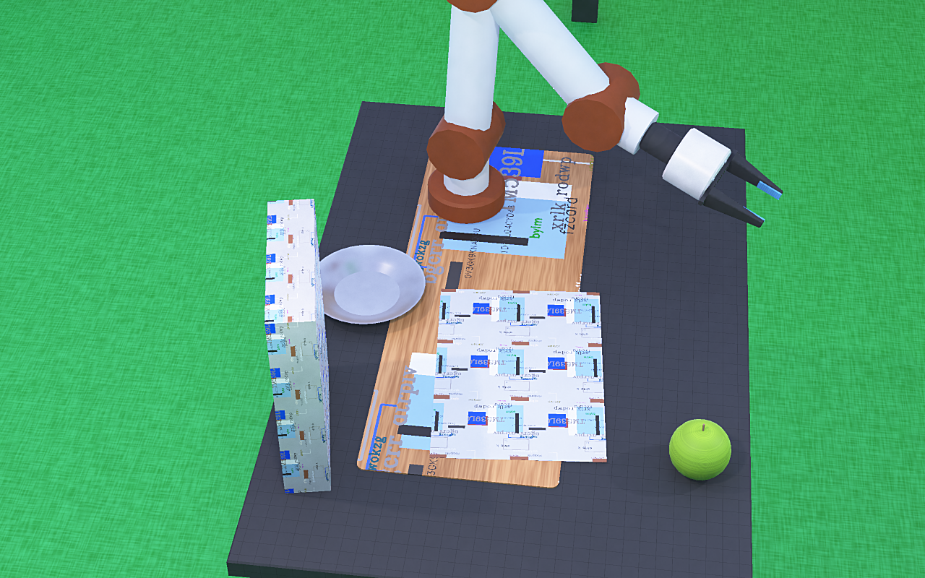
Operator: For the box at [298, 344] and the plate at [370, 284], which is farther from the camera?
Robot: plate
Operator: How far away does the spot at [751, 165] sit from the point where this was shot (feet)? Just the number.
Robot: 7
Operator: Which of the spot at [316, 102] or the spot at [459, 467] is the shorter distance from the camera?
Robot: spot at [459, 467]
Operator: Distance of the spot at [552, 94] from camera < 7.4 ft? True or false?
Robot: false
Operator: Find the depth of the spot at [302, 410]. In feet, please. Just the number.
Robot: 6
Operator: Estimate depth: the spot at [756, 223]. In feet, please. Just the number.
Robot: 7
